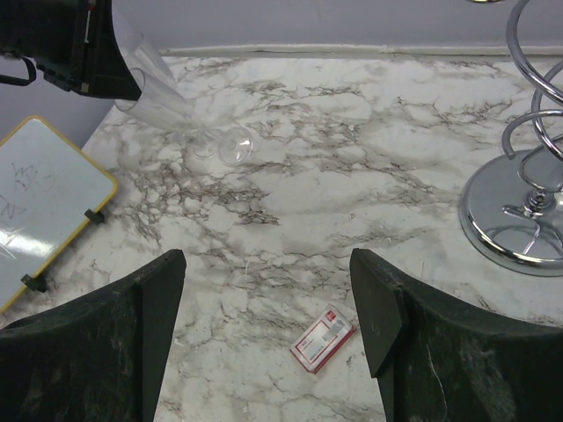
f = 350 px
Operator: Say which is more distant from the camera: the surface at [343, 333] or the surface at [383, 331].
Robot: the surface at [343, 333]
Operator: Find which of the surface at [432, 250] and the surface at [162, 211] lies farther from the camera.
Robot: the surface at [162, 211]
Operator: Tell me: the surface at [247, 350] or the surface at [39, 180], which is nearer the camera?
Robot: the surface at [247, 350]
